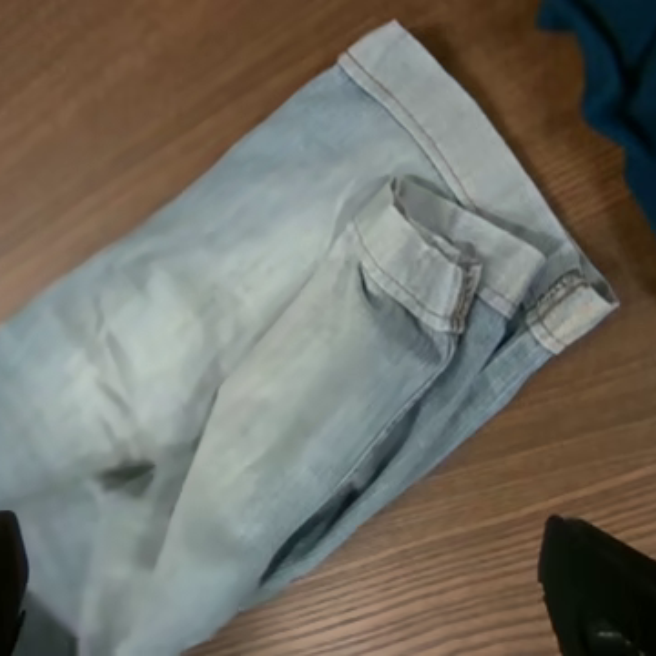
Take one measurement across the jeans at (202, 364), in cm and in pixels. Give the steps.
Actual span ~ 21.8 cm
Edge pixels: (110, 248), (342, 541)
Apparent span = sqrt((342 - 110)**2 + (541 - 248)**2) = 374 px
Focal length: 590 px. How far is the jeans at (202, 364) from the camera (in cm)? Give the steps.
Depth = focal length * actual span / apparent span = 590 * 21.8 / 374 = 34.4 cm
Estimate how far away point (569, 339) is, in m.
0.275
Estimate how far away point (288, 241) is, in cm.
31.8
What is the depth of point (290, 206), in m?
0.316
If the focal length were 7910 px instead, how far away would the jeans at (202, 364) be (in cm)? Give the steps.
Depth = focal length * actual span / apparent span = 7910 * 21.8 / 374 = 461.1 cm
